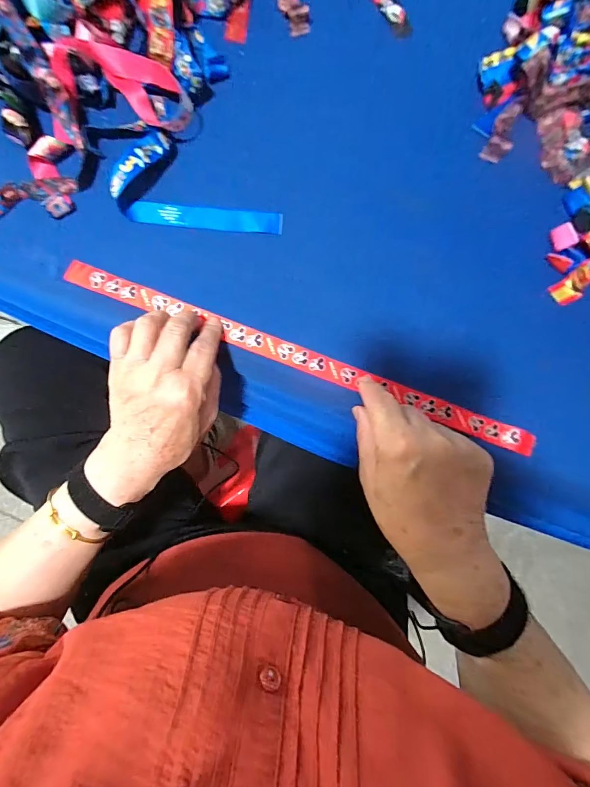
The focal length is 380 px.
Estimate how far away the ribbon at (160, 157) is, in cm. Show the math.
Edges: (139, 139), (277, 235)
Physical size ≈ 15.5 cm
Size in pixels = √((277 - 139)² + (235 - 139)²) = 168 px
Depth = focal length × physical size / size in pixels = 380 × 15.5 / 168 = 35.1 cm
